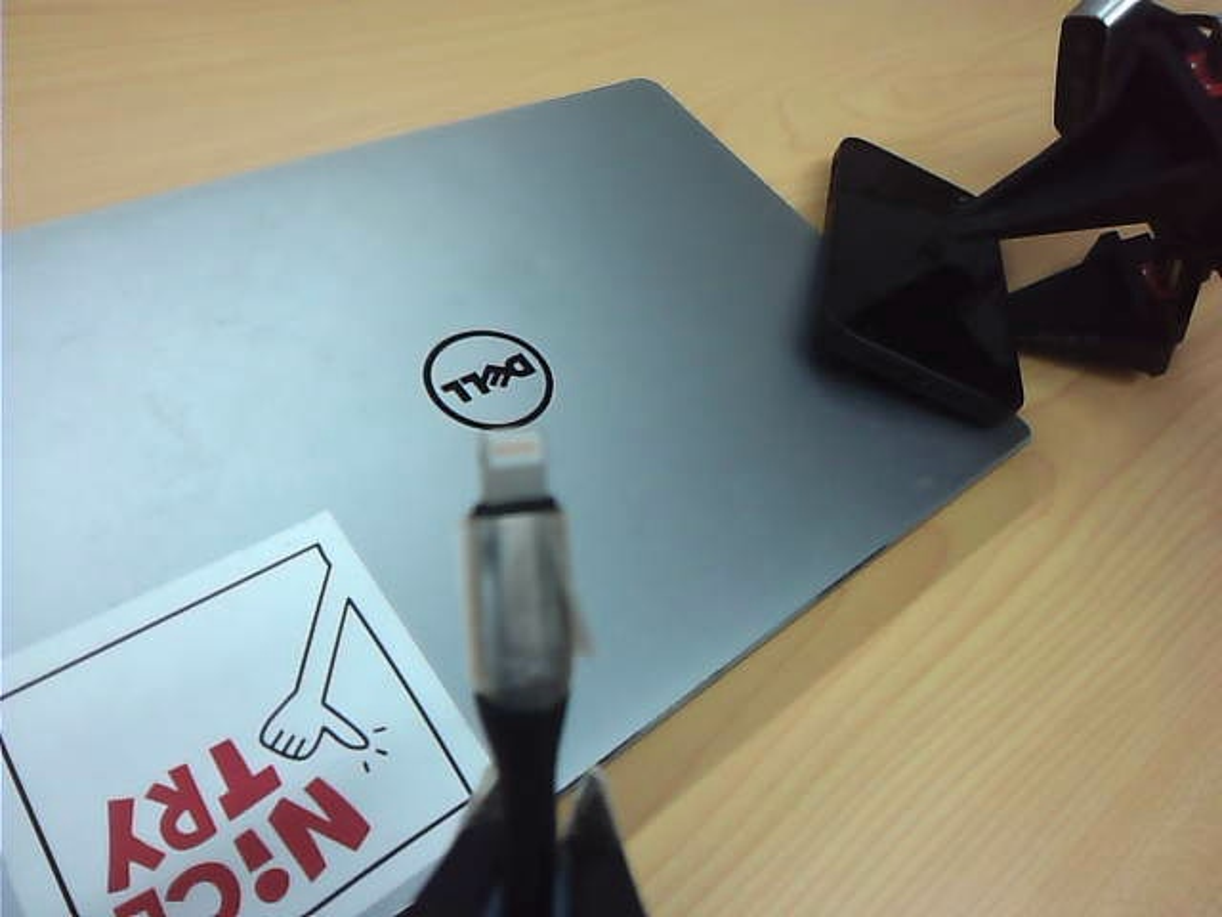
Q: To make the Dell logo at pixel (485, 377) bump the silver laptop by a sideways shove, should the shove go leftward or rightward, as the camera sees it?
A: leftward
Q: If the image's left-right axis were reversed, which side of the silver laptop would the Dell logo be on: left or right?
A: left
